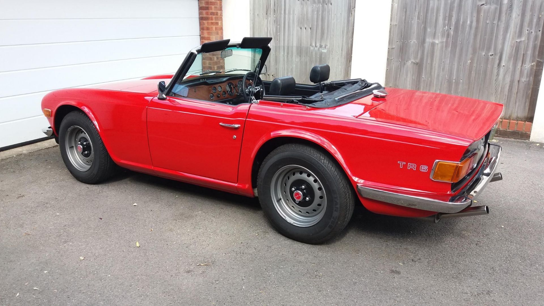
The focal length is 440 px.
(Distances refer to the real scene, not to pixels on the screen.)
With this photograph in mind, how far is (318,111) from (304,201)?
0.72 metres

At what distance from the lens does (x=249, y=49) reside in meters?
4.21

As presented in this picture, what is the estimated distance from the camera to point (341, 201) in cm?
321

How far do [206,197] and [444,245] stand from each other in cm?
226

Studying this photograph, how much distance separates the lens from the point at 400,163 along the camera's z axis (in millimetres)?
2953

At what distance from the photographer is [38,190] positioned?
4.60m

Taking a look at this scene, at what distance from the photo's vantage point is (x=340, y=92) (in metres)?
3.90

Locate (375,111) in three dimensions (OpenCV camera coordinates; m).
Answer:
(0.80, -0.31, 3.34)

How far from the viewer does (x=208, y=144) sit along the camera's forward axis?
374 centimetres

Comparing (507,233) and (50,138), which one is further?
(50,138)

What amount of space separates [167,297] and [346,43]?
5659mm

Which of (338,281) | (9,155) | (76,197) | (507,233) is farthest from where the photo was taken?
(9,155)

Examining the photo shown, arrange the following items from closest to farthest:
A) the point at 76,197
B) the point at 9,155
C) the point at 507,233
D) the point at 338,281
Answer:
the point at 338,281, the point at 507,233, the point at 76,197, the point at 9,155

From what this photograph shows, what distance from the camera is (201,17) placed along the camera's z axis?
8531 mm

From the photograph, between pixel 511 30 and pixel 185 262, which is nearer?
pixel 185 262

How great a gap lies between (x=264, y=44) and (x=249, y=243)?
1976 millimetres

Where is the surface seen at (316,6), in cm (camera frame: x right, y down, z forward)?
(76, -252, 752)

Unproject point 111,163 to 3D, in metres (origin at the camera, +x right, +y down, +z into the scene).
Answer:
(-1.69, 0.11, 4.58)

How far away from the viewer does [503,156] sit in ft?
18.7

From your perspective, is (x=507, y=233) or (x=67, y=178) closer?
(x=507, y=233)

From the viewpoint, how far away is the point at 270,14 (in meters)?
7.96

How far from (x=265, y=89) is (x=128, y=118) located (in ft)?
4.44

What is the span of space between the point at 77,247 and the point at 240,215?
4.50 ft
